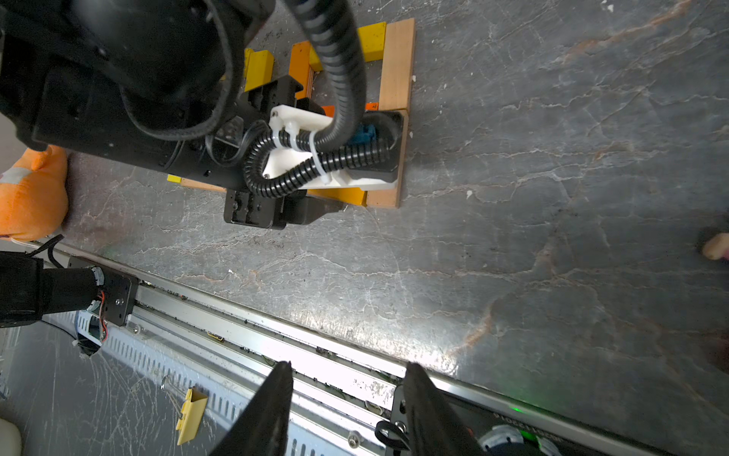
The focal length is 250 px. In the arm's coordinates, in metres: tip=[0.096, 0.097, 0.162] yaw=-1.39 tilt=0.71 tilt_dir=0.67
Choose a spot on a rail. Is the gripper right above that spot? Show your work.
Rail: pixel (237, 331)
Spot straight below the gripper: (415, 311)
Offset right in the image ≈ -0.214 m
Offset up in the image ≈ -0.037 m
Image right, in the arm's axes = (cos(yaw), sin(yaw)) = (cos(-1.39), sin(-1.39)) = (0.180, -0.984)
Image up, in the arm's axes = (-sin(yaw), cos(yaw)) = (0.984, 0.180)
Move = offset right × image right + offset up × image up = -0.214 × (0.180, -0.984) + (-0.037) × (0.984, 0.180) = (-0.075, 0.204) m
New position = tip + move = (0.096, 0.097) + (-0.075, 0.204) = (0.021, 0.301) m
Length of the move = √((-0.075)² + 0.204²) = 0.217 m
Lined up (within 0.02 m)? 0.217 ≥ 0.02, so no
